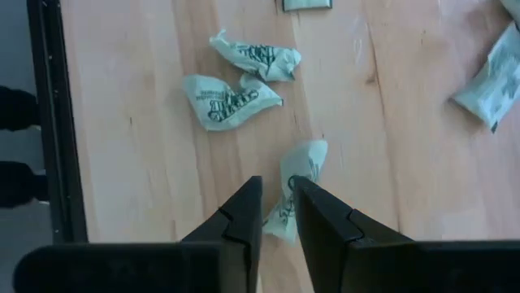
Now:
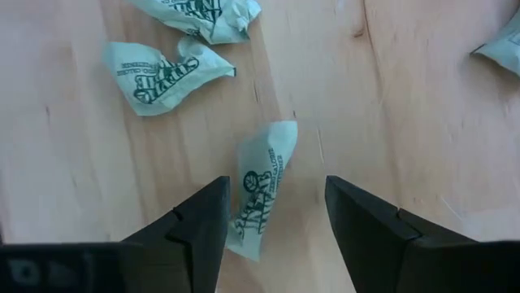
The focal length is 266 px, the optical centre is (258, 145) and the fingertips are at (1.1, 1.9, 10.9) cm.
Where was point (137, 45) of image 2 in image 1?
[213, 78]
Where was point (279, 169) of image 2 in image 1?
[316, 173]
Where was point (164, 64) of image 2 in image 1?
[231, 93]
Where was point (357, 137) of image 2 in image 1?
[368, 155]
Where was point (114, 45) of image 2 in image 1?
[197, 77]
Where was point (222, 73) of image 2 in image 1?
[274, 103]
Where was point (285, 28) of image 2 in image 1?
[318, 73]
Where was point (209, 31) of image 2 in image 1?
[265, 71]
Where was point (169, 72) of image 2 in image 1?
[236, 99]
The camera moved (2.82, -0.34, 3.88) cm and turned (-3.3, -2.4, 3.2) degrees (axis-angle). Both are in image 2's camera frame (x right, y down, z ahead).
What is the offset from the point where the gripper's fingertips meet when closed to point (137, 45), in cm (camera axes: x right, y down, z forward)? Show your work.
Same point in image 1: (213, 78)
Lens distortion: small
Without the rotation = (213, 78) rotated by (3.3, 2.4, -3.2) degrees = (220, 64)
Parallax in x = 220 - 137 = 83 px
Pixels from centre = 220 - 258 = -38 px
Depth = (focal length × move right - pixels from centre × move ahead) / parallax = (266 × 2.82 - (-38) × 3.88) / 83 = (750.12 - (-147.44)) / 83 = 897.56 / 83 = 10.8 cm
Right of the camera = (x - centre x) × depth / focal length = (137 - 258) × 10.8 / 266 = -4.9 cm
Down from the camera = (y - centre y) × depth / focal length = (45 - 145) × 10.8 / 266 = -4.1 cm
From the fingertips = (right, down, depth) - fingertips = (-4.9, -4.1, 10.8) - (1.1, 1.9, 10.9) = (-6.0, -6.0, -0.1) cm
Between the fingers? no
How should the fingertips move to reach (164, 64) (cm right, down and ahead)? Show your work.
Same point in image 1: (231, 93)
Lens distortion: small
Without the rotation = (231, 93) rotated by (3.3, 2.4, -3.2) degrees = (239, 78)
Parallax in x = 239 - 164 = 75 px
Pixels from centre = 239 - 258 = -19 px
Depth = (focal length × move right - pixels from centre × move ahead) / parallax = (266 × 2.82 - (-19) × 3.88) / 75 = (750.12 - (-73.72)) / 75 = 823.84 / 75 = 11.0 cm
Right of the camera = (x - centre x) × depth / focal length = (164 - 258) × 11.0 / 266 = -3.9 cm
Down from the camera = (y - centre y) × depth / focal length = (64 - 145) × 11.0 / 266 = -3.3 cm
From the fingertips = (right, down, depth) - fingertips = (-3.9, -3.3, 11.0) - (1.1, 1.9, 10.9) = (-5.0, -5.2, 0.1) cm
Between the fingers? no
